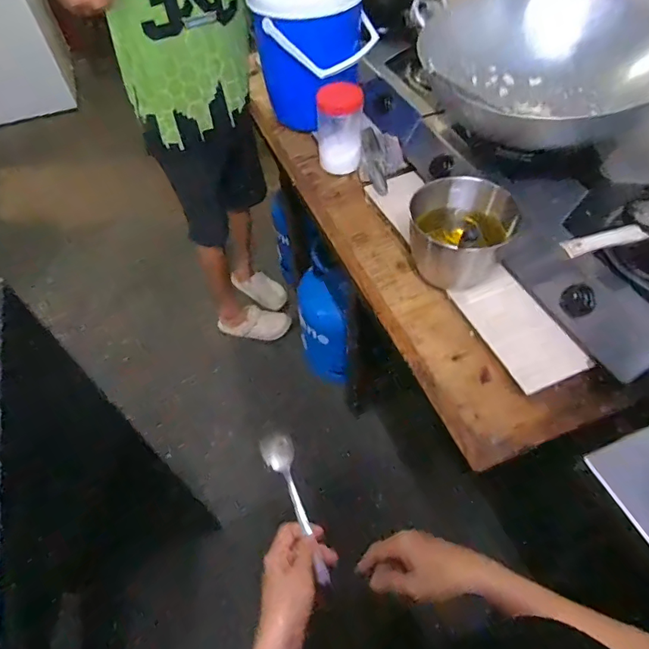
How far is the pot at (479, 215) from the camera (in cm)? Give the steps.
Edges: (462, 175), (462, 290)
Actual span ≈ 21.0 cm
Span in the image = 290 - 175 = 115 px
Focal length ≈ 450 px
Depth = focal length · actual span / span in the image = 450 · 21.0 / 115 = 82.2 cm
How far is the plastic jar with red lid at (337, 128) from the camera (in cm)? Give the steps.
Edges: (340, 81), (339, 176)
Actual span ≈ 21.7 cm
Span in the image = √((340 - 339)² + (176 - 81)²) = 95 px
Depth = focal length · actual span / span in the image = 450 · 21.7 / 95 = 102.8 cm
